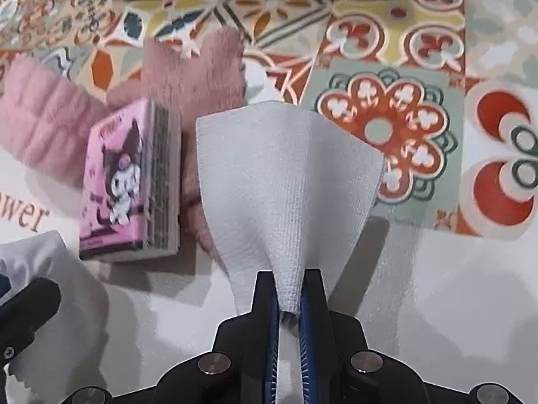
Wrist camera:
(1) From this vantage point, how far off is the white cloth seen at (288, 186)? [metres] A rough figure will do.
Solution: Estimated at 0.12 metres.
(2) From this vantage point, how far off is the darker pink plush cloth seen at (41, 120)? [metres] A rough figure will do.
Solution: Estimated at 0.19 metres.
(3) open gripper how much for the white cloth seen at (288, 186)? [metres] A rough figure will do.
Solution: Something like 0.06 metres.
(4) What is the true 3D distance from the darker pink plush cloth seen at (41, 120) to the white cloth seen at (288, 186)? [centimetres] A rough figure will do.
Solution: About 15 centimetres.
